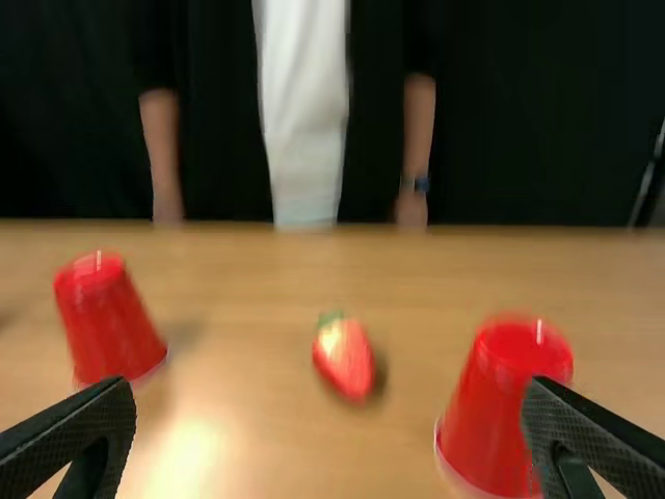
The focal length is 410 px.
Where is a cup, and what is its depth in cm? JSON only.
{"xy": [114, 340], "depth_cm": 38.1}
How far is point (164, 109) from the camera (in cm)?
72.9
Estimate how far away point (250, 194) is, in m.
0.73
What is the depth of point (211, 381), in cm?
40.6
